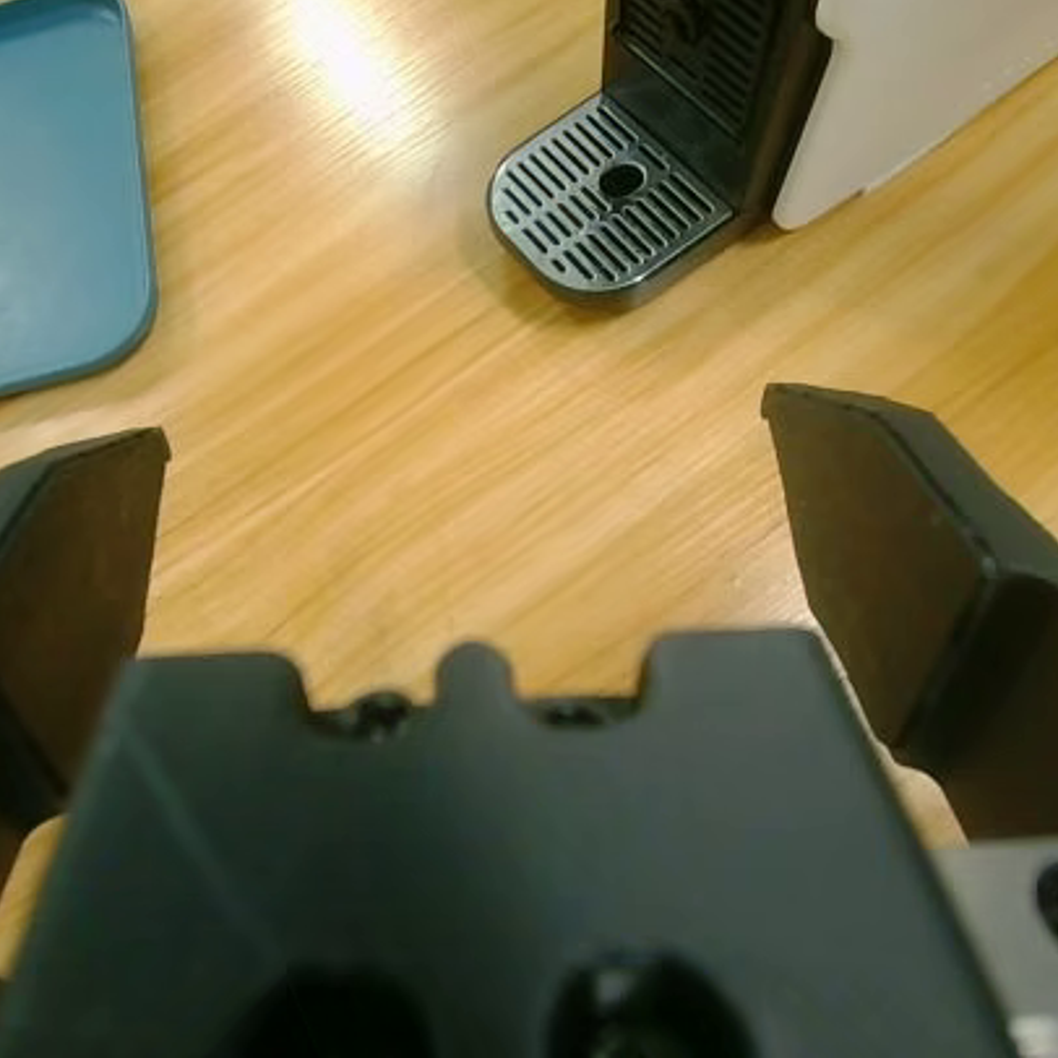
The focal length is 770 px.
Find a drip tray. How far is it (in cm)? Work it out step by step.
Position in the image: (595, 204)
Edges: (526, 259), (665, 152)
Apparent span = sqrt((665 - 526)^2 + (259 - 152)^2) = 175 px
True span ≈ 7.2 cm
Distance = focal length * true span / apparent span = 770 * 7.2 / 175 = 31.7 cm
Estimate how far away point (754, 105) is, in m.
0.262
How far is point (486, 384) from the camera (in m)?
0.318
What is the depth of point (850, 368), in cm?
30.2
